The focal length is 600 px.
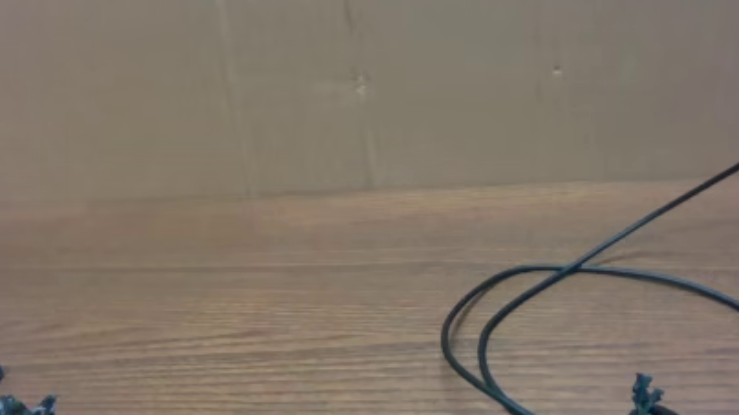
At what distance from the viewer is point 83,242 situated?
2.113 feet

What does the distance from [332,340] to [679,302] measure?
0.789ft

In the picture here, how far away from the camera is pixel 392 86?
2.012 ft

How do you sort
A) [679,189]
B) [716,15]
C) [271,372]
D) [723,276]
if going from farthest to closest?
[679,189], [716,15], [723,276], [271,372]

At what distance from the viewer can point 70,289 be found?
548 millimetres

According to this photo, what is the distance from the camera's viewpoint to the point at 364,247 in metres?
0.546

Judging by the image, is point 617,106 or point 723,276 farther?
point 617,106

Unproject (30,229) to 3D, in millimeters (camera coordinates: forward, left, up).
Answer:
(701, 413, -27)

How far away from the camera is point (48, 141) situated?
0.738 metres

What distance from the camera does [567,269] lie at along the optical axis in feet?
1.517

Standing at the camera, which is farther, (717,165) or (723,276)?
(717,165)

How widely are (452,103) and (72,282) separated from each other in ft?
1.359

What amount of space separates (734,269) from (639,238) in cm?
7.4

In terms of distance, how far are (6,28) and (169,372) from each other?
0.515 metres

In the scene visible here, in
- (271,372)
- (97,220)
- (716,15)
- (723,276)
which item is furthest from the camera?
(97,220)

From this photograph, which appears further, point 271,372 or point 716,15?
point 716,15

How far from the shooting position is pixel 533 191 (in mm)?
609

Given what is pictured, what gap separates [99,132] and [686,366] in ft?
2.162

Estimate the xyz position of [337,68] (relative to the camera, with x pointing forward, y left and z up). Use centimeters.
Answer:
(61.8, 3.4, 14.4)

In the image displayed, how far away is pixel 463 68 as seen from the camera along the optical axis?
590 millimetres

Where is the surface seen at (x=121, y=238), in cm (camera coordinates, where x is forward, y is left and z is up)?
(63.9, 27.3, -3.4)

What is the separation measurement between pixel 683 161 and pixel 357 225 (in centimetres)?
31.8

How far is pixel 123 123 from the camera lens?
0.703m
